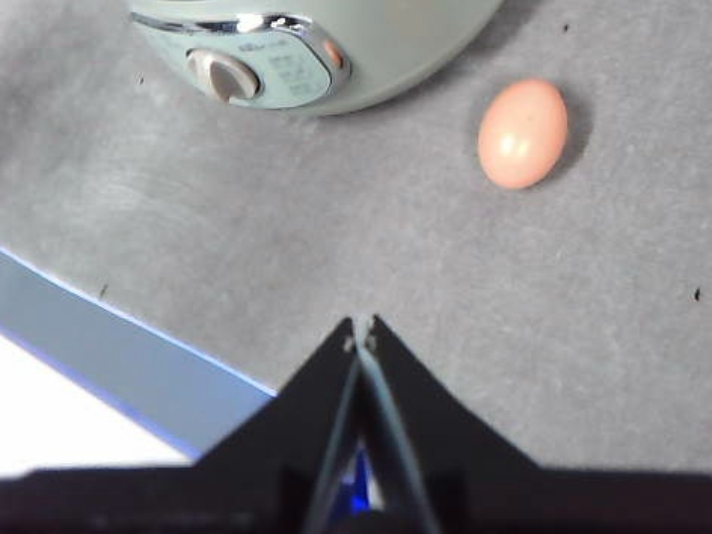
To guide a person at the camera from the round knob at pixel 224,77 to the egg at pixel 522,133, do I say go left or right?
right

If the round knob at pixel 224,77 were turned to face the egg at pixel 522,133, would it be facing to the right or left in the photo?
right

